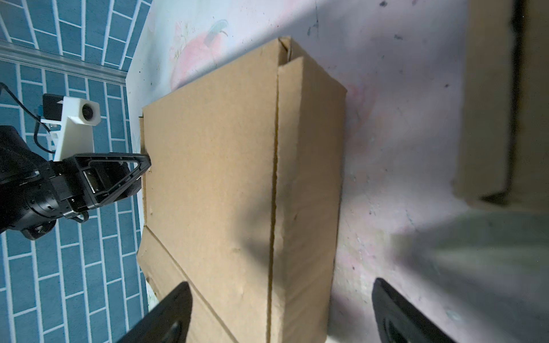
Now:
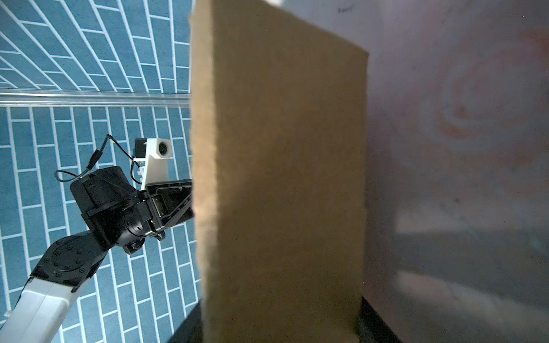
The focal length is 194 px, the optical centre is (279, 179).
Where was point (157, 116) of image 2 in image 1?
[72, 86]
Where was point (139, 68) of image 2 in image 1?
[56, 24]
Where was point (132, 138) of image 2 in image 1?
[30, 106]
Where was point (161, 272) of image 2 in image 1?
[60, 273]
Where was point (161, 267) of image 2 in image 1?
[59, 267]
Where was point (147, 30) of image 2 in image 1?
out of view
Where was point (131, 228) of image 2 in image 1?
[37, 207]
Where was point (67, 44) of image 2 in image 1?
out of view
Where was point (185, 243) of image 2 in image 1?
[99, 238]
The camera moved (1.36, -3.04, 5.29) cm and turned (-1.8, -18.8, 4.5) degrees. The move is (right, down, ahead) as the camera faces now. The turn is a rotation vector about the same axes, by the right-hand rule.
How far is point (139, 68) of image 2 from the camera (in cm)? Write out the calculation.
Match in image 1: (56, 24)
Lens distortion: small, but non-square pixels can throw off triangulation
Depth ≈ 52.0 cm
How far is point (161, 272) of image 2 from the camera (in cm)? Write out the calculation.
Match in image 1: (60, 273)
Lens distortion: small, but non-square pixels can throw off triangulation
Depth ≈ 62.5 cm
